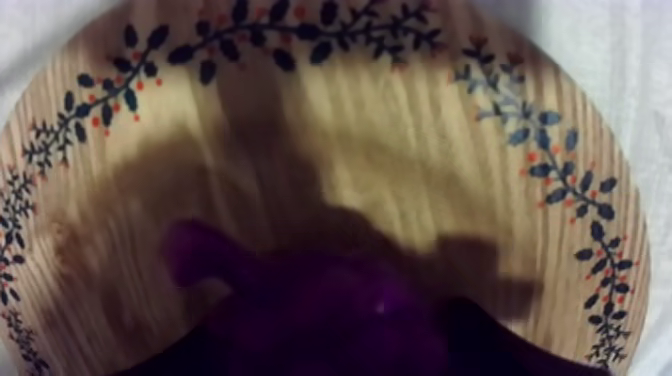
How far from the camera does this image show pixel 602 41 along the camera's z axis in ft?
0.38

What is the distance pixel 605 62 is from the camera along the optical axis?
117 millimetres

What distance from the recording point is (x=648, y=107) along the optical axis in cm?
12.1

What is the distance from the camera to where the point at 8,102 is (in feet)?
0.42

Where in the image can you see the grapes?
(330,309)

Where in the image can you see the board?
[400, 150]
